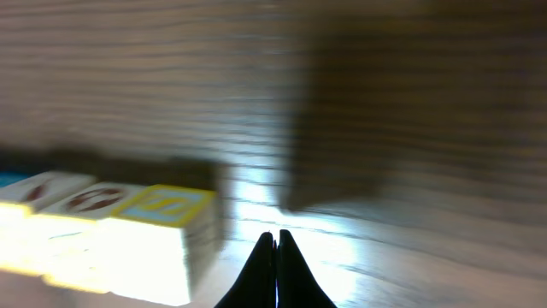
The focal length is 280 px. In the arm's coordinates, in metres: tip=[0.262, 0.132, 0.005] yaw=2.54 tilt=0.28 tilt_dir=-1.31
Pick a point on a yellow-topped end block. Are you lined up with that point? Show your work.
Yellow-topped end block: pixel (160, 229)
Spot straight below the gripper: (280, 228)
Gap right in the image ≈ -0.030 m
Gap up in the image ≈ 0.014 m
Image right, in the arm's axes = (cos(yaw), sin(yaw)) = (cos(2.54), sin(2.54)) = (-0.824, 0.566)
Image up, in the arm's axes = (-sin(yaw), cos(yaw)) = (-0.566, -0.824)
Move = gap right * image right + gap up * image up = -0.030 * (-0.824, 0.566) + 0.014 * (-0.566, -0.824) = (0.017, -0.029) m
Target = tip + move = (0.262, 0.132) + (0.017, -0.029) = (0.279, 0.103) m
Length of the move = sqrt(0.017^2 + (-0.029)^2) = 0.034 m
Lined up (within 0.02 m)? 0.034 >= 0.02, so no
